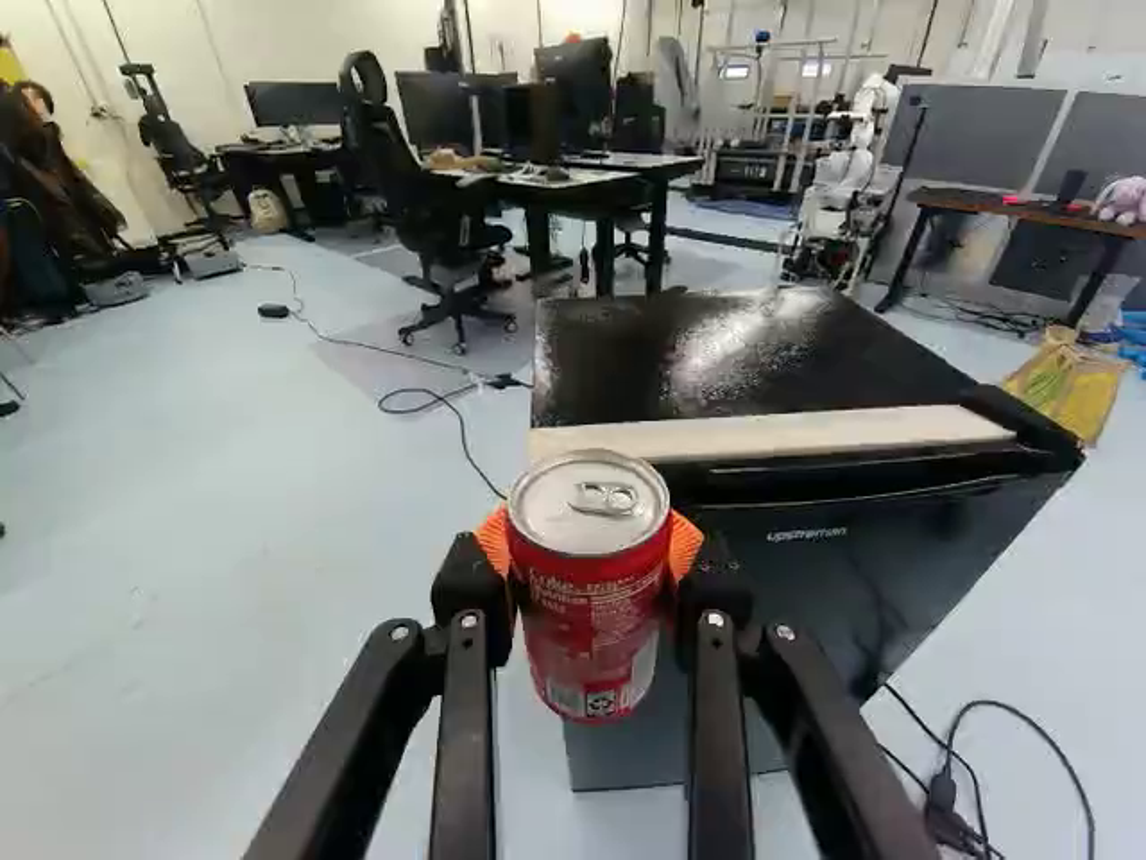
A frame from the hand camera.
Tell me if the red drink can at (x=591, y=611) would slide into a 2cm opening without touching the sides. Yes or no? No.
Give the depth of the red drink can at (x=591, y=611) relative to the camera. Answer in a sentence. The camera sees the red drink can at (x=591, y=611) at a depth of 13.9cm.
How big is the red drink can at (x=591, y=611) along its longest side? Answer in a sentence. Tip to tip, the red drink can at (x=591, y=611) measures about 10.8cm.
